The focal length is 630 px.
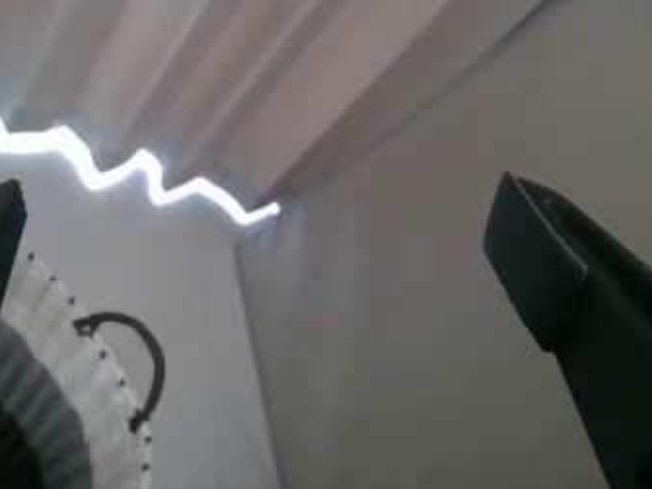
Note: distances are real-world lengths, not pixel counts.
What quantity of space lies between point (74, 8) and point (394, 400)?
904 millimetres

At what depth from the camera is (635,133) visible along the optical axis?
3.454ft

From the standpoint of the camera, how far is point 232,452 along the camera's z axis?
131.9 centimetres

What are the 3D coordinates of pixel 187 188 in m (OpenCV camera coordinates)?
(-0.344, -0.141, 1.541)

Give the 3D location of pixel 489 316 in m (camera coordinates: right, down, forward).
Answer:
(0.265, 0.118, 1.135)

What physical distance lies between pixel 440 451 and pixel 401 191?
0.49 meters

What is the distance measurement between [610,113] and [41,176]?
1074 mm

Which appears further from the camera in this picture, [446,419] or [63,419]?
[446,419]

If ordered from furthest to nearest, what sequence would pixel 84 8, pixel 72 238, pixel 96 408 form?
pixel 72 238 > pixel 84 8 > pixel 96 408

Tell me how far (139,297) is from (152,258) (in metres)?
0.11

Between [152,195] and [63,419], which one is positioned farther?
[152,195]

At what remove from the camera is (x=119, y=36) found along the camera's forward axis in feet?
3.66

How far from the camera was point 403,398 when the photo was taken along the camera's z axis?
119.9cm

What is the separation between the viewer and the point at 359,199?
1.39 m

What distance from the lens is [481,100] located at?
1246 millimetres

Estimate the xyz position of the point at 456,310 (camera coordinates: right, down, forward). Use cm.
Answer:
(22.0, 11.3, 117.7)

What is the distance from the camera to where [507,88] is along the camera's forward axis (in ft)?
4.00

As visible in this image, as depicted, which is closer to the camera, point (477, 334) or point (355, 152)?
point (477, 334)

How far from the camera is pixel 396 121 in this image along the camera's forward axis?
53.87 inches

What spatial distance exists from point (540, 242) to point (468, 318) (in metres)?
0.99

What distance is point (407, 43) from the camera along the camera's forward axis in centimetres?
122.3

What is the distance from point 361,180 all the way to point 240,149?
0.927 feet

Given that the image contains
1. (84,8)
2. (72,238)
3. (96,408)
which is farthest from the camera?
(72,238)
